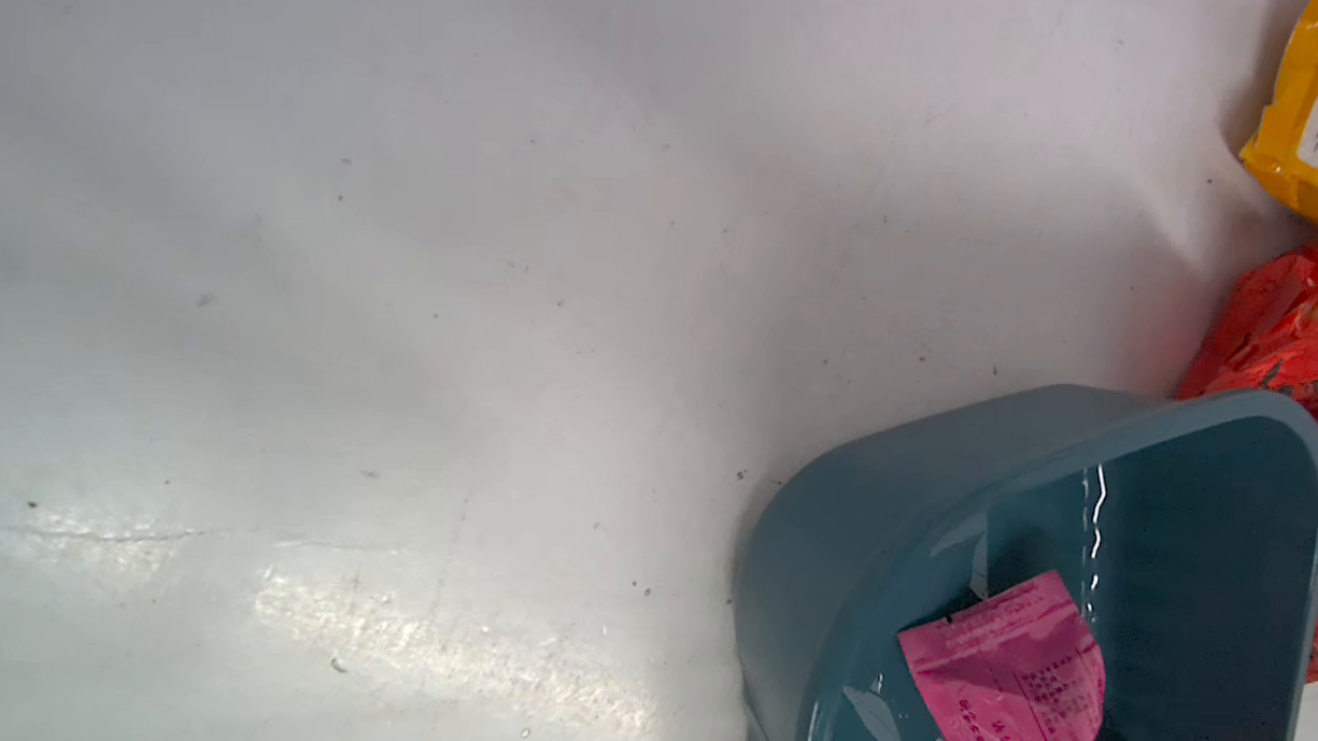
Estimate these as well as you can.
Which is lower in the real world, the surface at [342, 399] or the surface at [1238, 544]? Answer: the surface at [342, 399]
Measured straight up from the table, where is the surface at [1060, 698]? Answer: 0.038 meters
